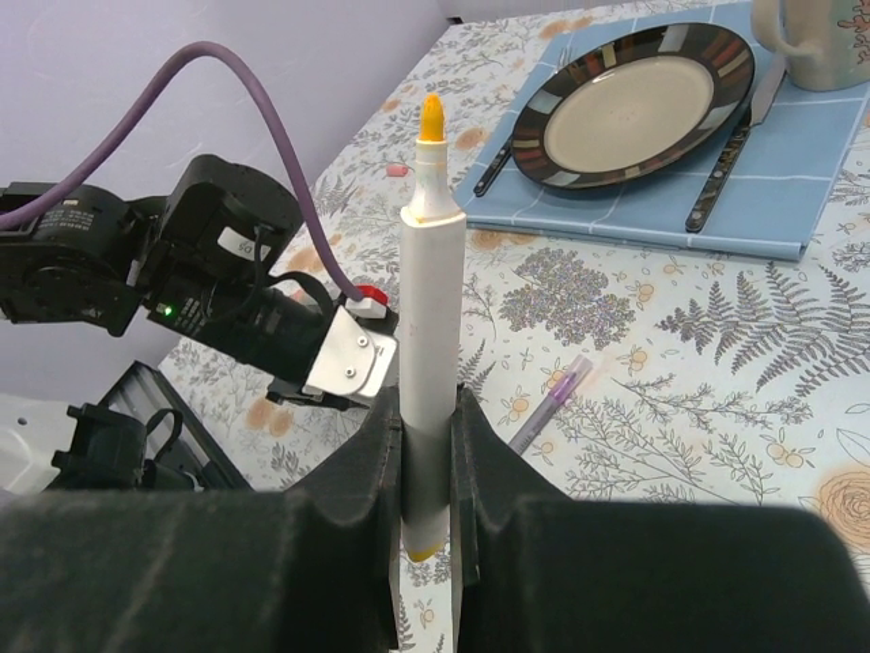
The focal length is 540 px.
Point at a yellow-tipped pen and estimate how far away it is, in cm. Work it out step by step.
Pixel: (431, 271)
Endpoints: (399, 327), (460, 328)
Apparent size = √((460 − 399)² + (328 − 327)²) = 61 px
Actual size ≈ 1.2 cm
Distance from the camera = focal length × actual size / apparent size = 540 × 1.2 / 61 = 10.6 cm
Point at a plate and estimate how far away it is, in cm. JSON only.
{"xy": [632, 102], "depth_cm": 52.0}
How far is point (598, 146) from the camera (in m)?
0.509
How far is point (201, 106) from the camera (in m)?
0.707
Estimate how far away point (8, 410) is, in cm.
40.6
